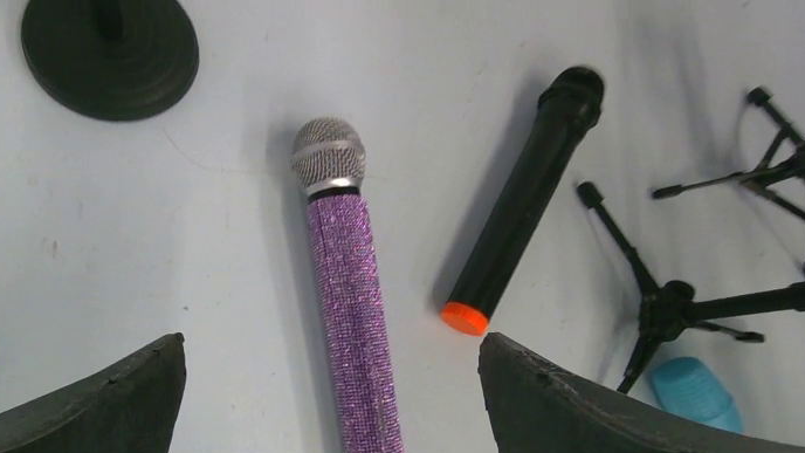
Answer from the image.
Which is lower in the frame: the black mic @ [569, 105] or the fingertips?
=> the fingertips
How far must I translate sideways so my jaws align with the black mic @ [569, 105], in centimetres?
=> right: 18.4cm
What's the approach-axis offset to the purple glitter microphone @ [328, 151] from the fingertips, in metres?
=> 0.188m
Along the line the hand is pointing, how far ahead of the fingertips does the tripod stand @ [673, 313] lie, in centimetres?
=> 14.4cm
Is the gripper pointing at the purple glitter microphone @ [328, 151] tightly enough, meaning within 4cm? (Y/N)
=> N
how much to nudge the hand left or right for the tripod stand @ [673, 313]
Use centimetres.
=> right: 25.7cm
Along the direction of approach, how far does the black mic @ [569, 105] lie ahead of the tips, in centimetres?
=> 27.5cm
